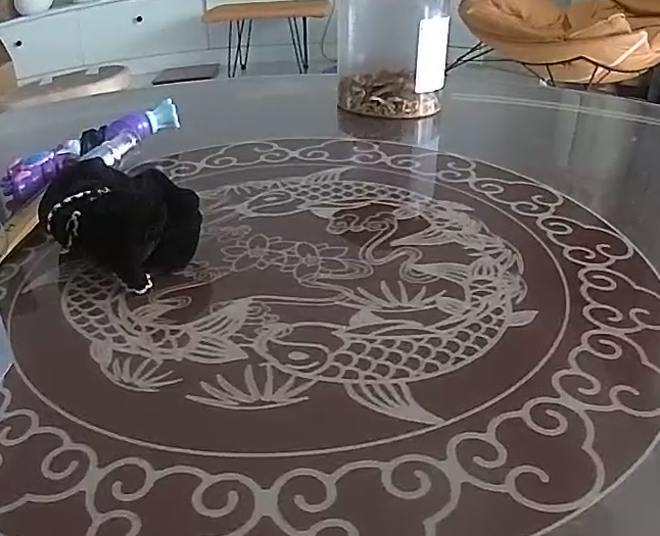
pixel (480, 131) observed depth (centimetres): 48.6
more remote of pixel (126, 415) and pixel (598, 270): pixel (598, 270)
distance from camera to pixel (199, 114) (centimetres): 52.4
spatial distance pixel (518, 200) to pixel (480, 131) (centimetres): 13.0
